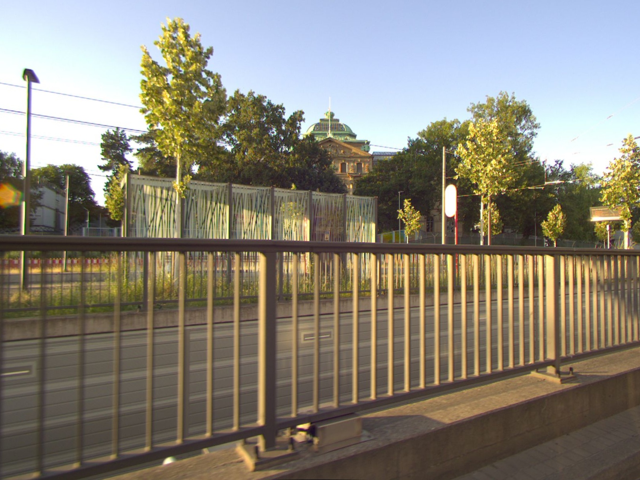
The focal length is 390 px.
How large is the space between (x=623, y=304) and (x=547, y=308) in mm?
1254

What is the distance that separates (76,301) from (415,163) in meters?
53.2

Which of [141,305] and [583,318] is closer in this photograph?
[583,318]

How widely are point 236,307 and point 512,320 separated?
320 inches

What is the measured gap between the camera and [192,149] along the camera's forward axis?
28.0 feet

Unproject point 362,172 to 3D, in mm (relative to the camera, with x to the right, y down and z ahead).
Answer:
(8396, -12833, 78137)

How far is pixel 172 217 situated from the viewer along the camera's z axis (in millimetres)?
8199

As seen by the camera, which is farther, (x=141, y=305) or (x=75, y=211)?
(x=75, y=211)

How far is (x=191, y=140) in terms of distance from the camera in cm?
829

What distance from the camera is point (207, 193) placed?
394 inches

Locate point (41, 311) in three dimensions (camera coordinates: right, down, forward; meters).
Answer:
(-4.34, 1.06, 6.13)

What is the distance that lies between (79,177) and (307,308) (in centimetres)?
8384

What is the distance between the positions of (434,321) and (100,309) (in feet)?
23.5

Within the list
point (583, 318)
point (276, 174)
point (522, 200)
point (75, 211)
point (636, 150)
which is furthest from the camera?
point (75, 211)

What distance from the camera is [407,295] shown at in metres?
9.17

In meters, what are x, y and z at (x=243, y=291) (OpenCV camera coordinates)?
(-1.56, 1.01, 8.00)

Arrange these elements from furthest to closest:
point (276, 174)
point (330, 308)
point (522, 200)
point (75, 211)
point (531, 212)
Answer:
point (75, 211) > point (531, 212) > point (522, 200) > point (276, 174) > point (330, 308)

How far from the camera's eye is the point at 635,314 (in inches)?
155

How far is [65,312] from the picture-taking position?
598 cm

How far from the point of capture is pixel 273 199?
35.8ft

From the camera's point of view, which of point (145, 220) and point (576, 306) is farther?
point (145, 220)

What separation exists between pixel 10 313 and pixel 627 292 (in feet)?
26.4

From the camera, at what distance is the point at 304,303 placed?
770cm
